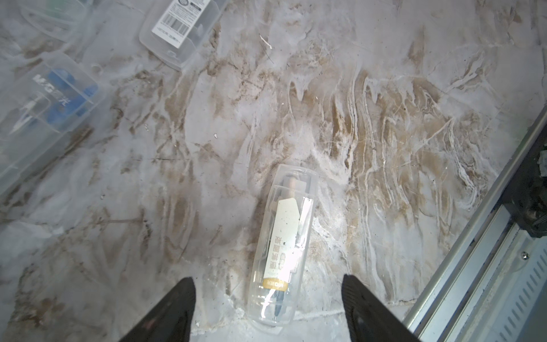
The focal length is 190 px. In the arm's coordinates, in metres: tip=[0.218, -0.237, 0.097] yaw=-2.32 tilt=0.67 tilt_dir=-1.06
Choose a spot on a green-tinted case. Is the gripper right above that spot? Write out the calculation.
Green-tinted case: at (53, 11)
Where the gripper would land: (248, 252)
Offset right in the picture ≈ -0.156 m
Offset up in the picture ≈ 0.178 m
Picture right, in the arm's axes = (cos(yaw), sin(yaw)) = (cos(-2.32), sin(-2.32)) = (-0.681, -0.732)
Picture up, in the arm's axes = (-sin(yaw), cos(yaw)) = (0.732, -0.681)
Move = offset right × picture right + offset up × picture up = -0.156 × (-0.681, -0.732) + 0.178 × (0.732, -0.681) = (0.237, -0.007) m
New position = tip + move = (0.218, -0.237) + (0.237, -0.007) = (0.455, -0.244) m
Length of the move = √(0.237² + (-0.007)²) = 0.237 m
Lined up (within 0.02 m)? 0.237 ≥ 0.02, so no
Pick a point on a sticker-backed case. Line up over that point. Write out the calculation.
Sticker-backed case: at (180, 26)
Where the gripper would land: (248, 252)
Offset right in the picture ≈ -0.065 m
Offset up in the picture ≈ 0.181 m
Picture right, in the arm's axes = (cos(yaw), sin(yaw)) = (cos(-2.32), sin(-2.32)) = (-0.681, -0.732)
Picture up, in the arm's axes = (-sin(yaw), cos(yaw)) = (0.732, -0.681)
Move = offset right × picture right + offset up × picture up = -0.065 × (-0.681, -0.732) + 0.181 × (0.732, -0.681) = (0.177, -0.076) m
New position = tip + move = (0.218, -0.237) + (0.177, -0.076) = (0.395, -0.313) m
Length of the move = √(0.177² + (-0.076)²) = 0.193 m
Lined up before the move (within 0.02 m)? 0.193 ≥ 0.02, so no
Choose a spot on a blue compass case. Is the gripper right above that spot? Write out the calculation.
Blue compass case: at (44, 118)
Where the gripper would land: (248, 252)
Offset right in the picture ≈ -0.157 m
Offset up in the picture ≈ 0.100 m
Picture right, in the arm's axes = (cos(yaw), sin(yaw)) = (cos(-2.32), sin(-2.32)) = (-0.681, -0.732)
Picture up, in the arm's axes = (-sin(yaw), cos(yaw)) = (0.732, -0.681)
Move = offset right × picture right + offset up × picture up = -0.157 × (-0.681, -0.732) + 0.100 × (0.732, -0.681) = (0.180, 0.047) m
New position = tip + move = (0.218, -0.237) + (0.180, 0.047) = (0.398, -0.190) m
Length of the move = √(0.180² + 0.047²) = 0.186 m
Lined up (within 0.02 m)? 0.186 ≥ 0.02, so no
